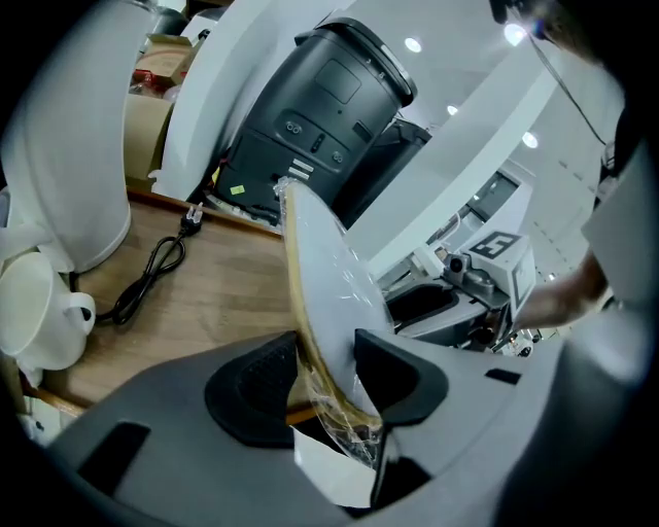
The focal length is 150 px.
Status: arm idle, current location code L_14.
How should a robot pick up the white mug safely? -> Grip it gently by the handle or around the body, and keep it upright in case there is something inside.
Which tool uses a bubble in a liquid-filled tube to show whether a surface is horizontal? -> A spirit level
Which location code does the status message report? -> The status message reports location code L_14.
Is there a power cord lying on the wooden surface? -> Yes, a black cord with a plug lies on the wooden surface.
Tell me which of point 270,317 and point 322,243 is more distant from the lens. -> I'd go with point 270,317.
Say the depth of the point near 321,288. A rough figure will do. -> Somewhere near 0.11 meters.
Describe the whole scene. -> A grey gripper with black jaws holds a pale, flat item in clear plastic above a wood-grain surface. A white mug and a black cable are on the left, with a large dark case behind. A person and some white equipment are on the right, under bright ceiling lights.
